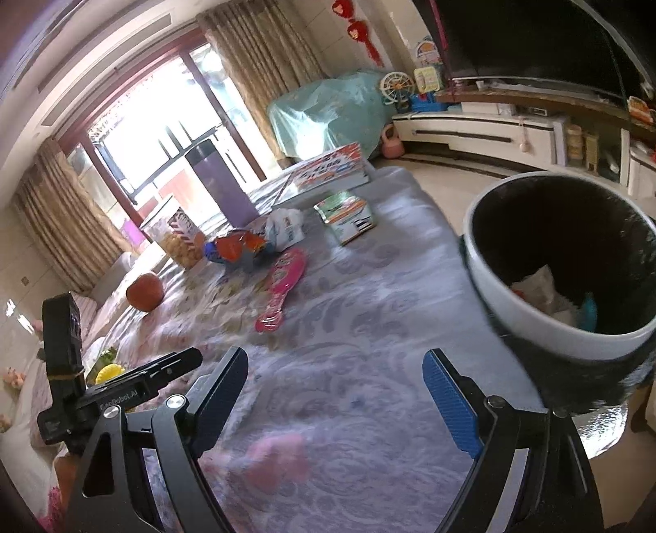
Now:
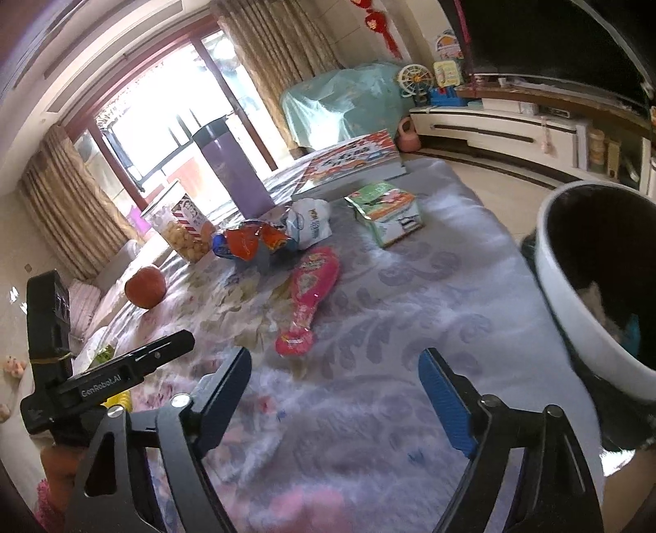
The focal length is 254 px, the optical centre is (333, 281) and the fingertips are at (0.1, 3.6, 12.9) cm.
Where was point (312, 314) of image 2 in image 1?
[283, 299]
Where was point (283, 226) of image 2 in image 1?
[263, 233]
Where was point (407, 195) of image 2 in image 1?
[360, 201]
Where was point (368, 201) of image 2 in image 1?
[330, 208]
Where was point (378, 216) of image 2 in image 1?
[335, 220]
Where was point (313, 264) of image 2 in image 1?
[285, 261]
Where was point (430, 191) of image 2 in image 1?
[386, 196]
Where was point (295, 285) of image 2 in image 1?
[271, 278]
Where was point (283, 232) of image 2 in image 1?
[262, 237]
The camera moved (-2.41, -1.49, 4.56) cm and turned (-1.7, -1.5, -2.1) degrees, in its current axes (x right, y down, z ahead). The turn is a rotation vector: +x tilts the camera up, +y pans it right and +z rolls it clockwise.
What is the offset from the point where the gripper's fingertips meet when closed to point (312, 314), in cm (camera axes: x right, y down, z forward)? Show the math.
Same point in image 1: (283, 299)
Lens distortion: small
Without the rotation = (283, 299) rotated by (1.7, 1.5, 2.1) degrees = (289, 290)
Disparity in y = 290 - 314 = -24 px
Pixels from centre = 290 - 281 = 9 px
Depth = (focal length * move down - pixels from centre * move ahead) / disparity = (254 * (-1.49) - 9 * 4.56) / (-24) = (-378.46 - 41.04) / (-24) = -419.5 / (-24) = 17.5 cm
Right of the camera = (x - centre x) * depth / focal length = (312 - 333) * 17.5 / 254 = -1.4 cm
Down from the camera = (y - centre y) * depth / focal length = (314 - 281) * 17.5 / 254 = 2.3 cm
Offset = (right, down, depth) - fingertips = (-1.4, 2.3, 17.5) - (0.1, 3.6, 12.9) = (-1.5, -1.3, 4.6) cm
Is that point where the fingertips would close? no
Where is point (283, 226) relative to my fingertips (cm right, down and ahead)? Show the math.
Same point in image 1: (263, 233)
Lens distortion: too large to triangulate
Depth ~ 23.9 cm
Right of the camera ~ -4.8 cm
Down from the camera ~ -5.3 cm
Offset = (right, down, depth) - fingertips = (-4.8, -5.3, 23.9) - (0.1, 3.6, 12.9) = (-4.9, -8.9, 11.0) cm
Is that point where the fingertips would close? no
